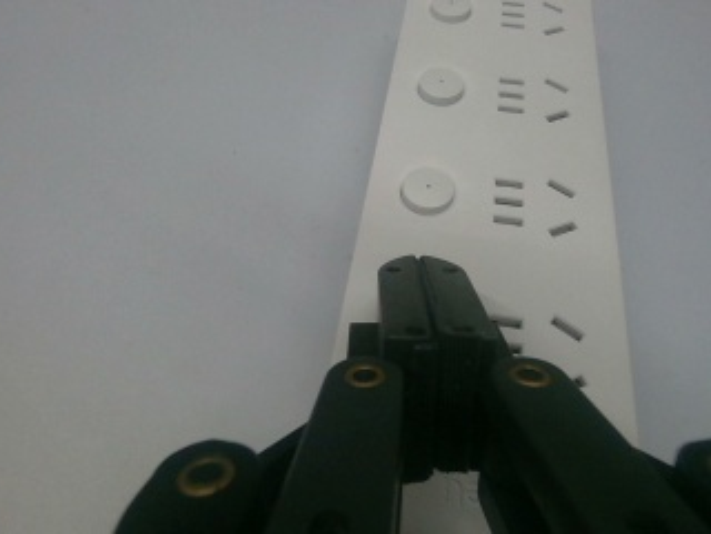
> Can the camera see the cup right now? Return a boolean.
false
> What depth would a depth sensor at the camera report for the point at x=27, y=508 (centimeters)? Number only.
12.6
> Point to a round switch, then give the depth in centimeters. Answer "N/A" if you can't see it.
x=427, y=190, 12.7 cm
